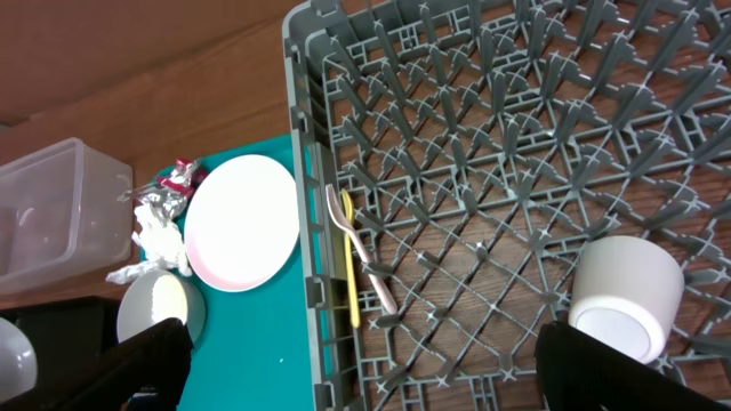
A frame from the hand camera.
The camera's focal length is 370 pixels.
Q1. Is the small white cup at pixel (628, 281) right of the gripper or left of it?
a) left
b) right
A1. b

Q2. How far would my fingertips travel in a straight line to get to the yellow spoon at pixel (344, 193)?
a) 20.3 inches
b) 13.9 inches
c) 29.6 inches
A2. b

